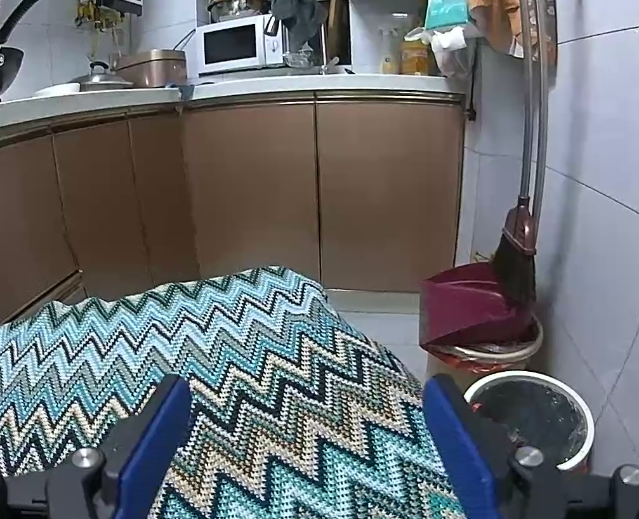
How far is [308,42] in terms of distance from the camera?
141.4 centimetres

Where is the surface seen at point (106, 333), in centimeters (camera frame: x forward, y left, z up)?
(43.5, 27.0, -9.2)

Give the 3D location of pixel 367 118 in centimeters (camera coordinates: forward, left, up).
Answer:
(111.6, -14.4, 42.5)

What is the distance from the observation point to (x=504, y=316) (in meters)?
0.684

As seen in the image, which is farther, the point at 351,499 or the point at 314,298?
the point at 314,298

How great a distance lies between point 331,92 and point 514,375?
2.983 feet

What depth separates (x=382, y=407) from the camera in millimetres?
325

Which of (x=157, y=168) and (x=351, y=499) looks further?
(x=157, y=168)

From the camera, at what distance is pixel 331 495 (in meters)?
0.243

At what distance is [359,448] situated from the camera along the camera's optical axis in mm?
284

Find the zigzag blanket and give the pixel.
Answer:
(199,419)

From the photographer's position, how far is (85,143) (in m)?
0.740

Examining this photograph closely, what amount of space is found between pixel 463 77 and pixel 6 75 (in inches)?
46.50

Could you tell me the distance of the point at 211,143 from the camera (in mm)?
1208

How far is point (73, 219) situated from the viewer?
723mm

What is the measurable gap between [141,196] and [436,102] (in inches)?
35.31

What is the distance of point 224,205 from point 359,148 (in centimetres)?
49.0

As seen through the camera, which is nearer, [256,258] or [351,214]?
[351,214]
